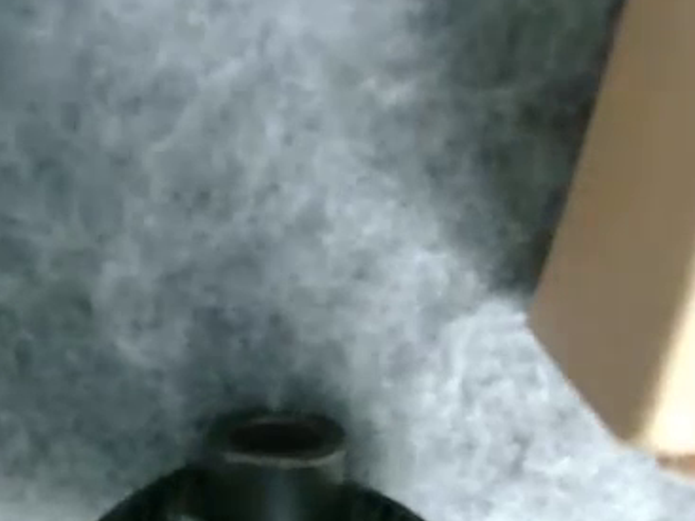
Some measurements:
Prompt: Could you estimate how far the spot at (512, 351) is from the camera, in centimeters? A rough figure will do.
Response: 11 cm

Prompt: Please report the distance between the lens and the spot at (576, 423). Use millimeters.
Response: 112 mm

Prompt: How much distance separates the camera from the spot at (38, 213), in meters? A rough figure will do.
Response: 0.11 m

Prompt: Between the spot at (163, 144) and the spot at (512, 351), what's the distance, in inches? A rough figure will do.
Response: 2 in

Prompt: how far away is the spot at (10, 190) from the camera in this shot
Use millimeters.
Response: 105 mm

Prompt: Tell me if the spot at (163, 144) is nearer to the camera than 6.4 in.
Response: Yes

